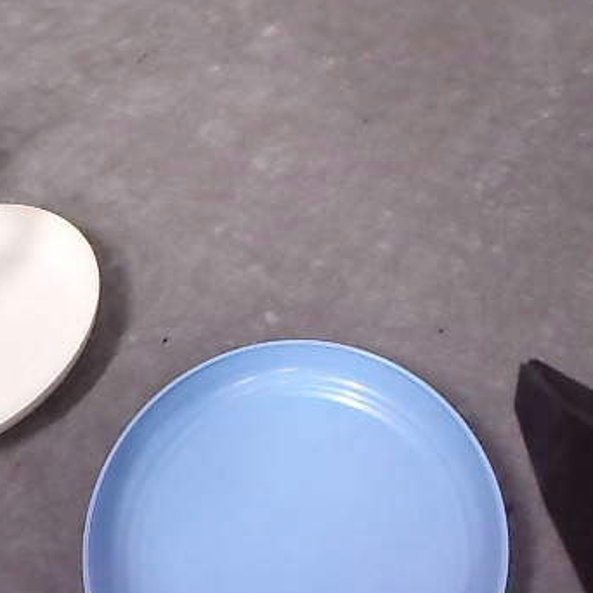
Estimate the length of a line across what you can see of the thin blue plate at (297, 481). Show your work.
Actual size: about 19.3 cm
Edges: (99, 479), (495, 479)
Size in the image = 495 - 99 = 396 px
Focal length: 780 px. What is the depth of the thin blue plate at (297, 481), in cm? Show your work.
Depth = focal length * actual size / size in the image = 780 * 19.3 / 396 = 38.0 cm
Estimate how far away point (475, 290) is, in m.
0.476
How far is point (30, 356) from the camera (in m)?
0.477
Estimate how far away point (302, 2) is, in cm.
74.3
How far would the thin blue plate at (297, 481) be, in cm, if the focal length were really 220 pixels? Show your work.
Depth = focal length * actual size / size in the image = 220 * 19.3 / 396 = 10.7 cm
